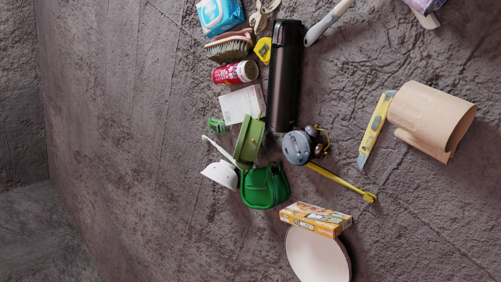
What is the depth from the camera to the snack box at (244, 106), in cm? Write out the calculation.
Edge pixels: (221, 109), (264, 99)
Real span across the view ≈ 11.8 cm
Span in the image = √((264 − 221)² + (109 − 99)²) = 44 px
Focal length ≈ 360 px
Depth = focal length × real span / span in the image = 360 × 11.8 / 44 = 96.5 cm
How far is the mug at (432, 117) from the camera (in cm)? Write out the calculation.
Edge pixels: (394, 96), (463, 135)
Real span across the view ≈ 13.2 cm
Span in the image = √((463 − 394)² + (135 − 96)²) = 79 px
Depth = focal length × real span / span in the image = 360 × 13.2 / 79 = 60.2 cm
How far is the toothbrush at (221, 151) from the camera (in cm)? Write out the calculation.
Edge pixels: (201, 136), (236, 164)
Real span across the view ≈ 13.5 cm
Span in the image = √((236 − 201)² + (164 − 136)²) = 45 px
Depth = focal length × real span / span in the image = 360 × 13.5 / 45 = 108.0 cm
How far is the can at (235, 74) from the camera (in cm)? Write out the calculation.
Edge pixels: (212, 79), (258, 68)
Real span across the view ≈ 12.2 cm
Span in the image = √((258 − 212)² + (79 − 68)²) = 47 px
Depth = focal length × real span / span in the image = 360 × 12.2 / 47 = 93.4 cm
